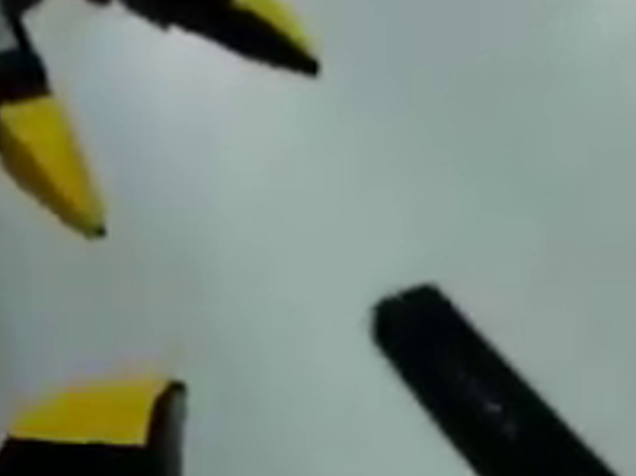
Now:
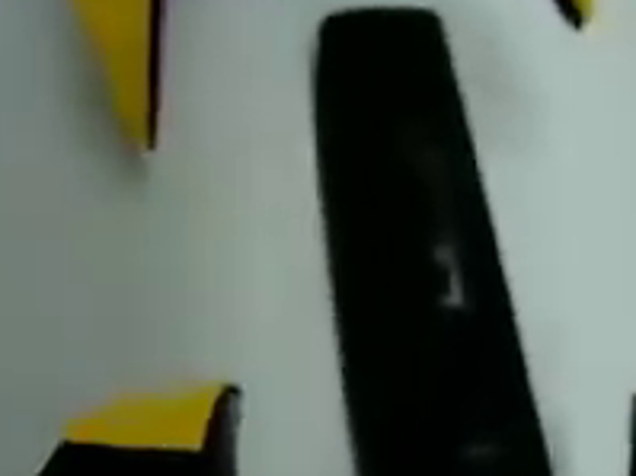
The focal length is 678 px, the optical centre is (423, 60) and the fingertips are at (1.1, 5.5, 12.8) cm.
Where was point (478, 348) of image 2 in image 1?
[540, 434]
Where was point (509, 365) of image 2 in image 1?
[562, 435]
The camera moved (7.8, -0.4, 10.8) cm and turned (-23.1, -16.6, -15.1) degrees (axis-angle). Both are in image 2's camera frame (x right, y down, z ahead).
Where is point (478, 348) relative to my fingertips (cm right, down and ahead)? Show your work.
In image 1: (540, 434)
Lens distortion: large, but it mostly cancels out here
Corrected for the turn = (540, 434) rotated by (23.1, 16.6, 15.1) degrees = (663, 185)
Parallax in x = 663 - 478 = 185 px
Pixels from centre = 663 - 423 = 240 px
Depth = (focal length * move right - pixels from centre * move ahead) / parallax = (678 * 7.8 - 240 * 10.8) / 185 = (5288.4 - 2592) / 185 = 2696.4 / 185 = 14.6 cm
Right of the camera: about 1.3 cm
Down from the camera: about 6.6 cm
From the fingertips = (right, down, depth) - fingertips = (1.3, 6.6, 14.6) - (1.1, 5.5, 12.8) = (0.2, 1.1, 1.8) cm
Would closing now pinch that exact spot? no
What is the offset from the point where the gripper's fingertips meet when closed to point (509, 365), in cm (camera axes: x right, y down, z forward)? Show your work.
In image 1: (562, 435)
Lens distortion: large, but it mostly cancels out here
Corrected for the turn = (562, 435) rotated by (23.1, 16.6, 15.1) degrees = (683, 193)
Parallax in x = 683 - 509 = 174 px
Pixels from centre = 683 - 423 = 260 px
Depth = (focal length * move right - pixels from centre * move ahead) / parallax = (678 * 7.8 - 260 * 10.8) / 174 = (5288.4 - 2808) / 174 = 2480.4 / 174 = 14.3 cm
Right of the camera: about 2.0 cm
Down from the camera: about 7.0 cm
From the fingertips = (right, down, depth) - fingertips = (2.0, 7.0, 14.3) - (1.1, 5.5, 12.8) = (0.9, 1.5, 1.5) cm
Would closing now pinch that exact spot? no
